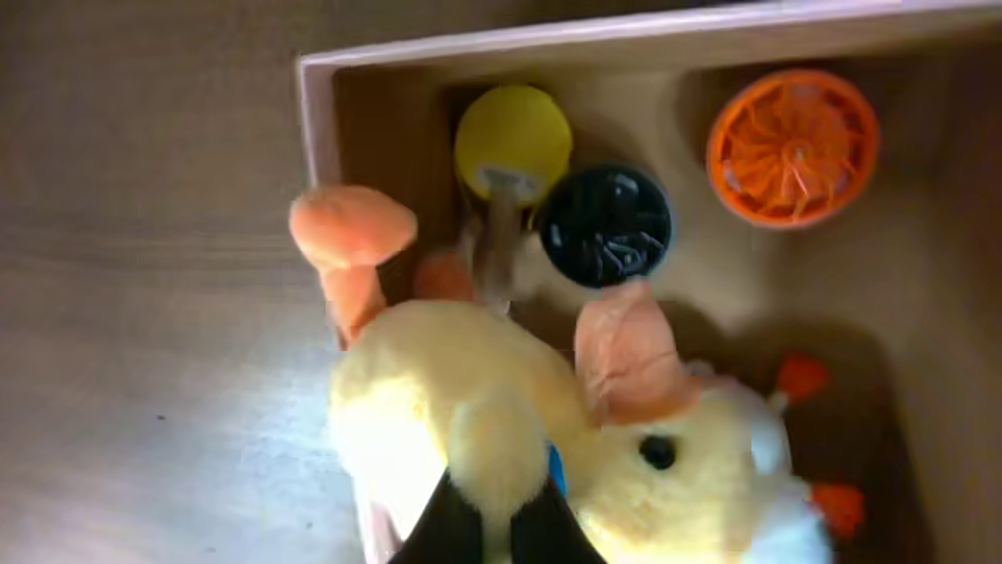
If the robot was trying to centre the container at <865, 290>, did its aim overshoot to the right?
No
Reading the objects left to right like words in a sentence, does the yellow disc at <512, 135> come after or before the orange spoked disc at <794, 135>?
Before
If the camera pans left, will the orange spoked disc at <794, 135> drift toward the middle of the frame?
No
